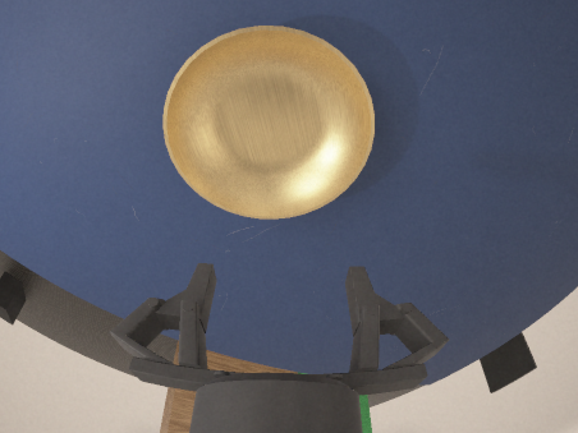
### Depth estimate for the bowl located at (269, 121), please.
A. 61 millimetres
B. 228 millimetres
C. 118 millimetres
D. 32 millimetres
B.

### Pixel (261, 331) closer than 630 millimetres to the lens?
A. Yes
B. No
A.

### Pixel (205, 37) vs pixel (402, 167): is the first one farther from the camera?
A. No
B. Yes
A.

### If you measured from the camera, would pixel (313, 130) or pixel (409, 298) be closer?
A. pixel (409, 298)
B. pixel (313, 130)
B.

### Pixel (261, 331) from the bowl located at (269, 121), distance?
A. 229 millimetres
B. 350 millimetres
B.

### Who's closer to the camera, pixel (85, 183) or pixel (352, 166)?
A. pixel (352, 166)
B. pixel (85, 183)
A.

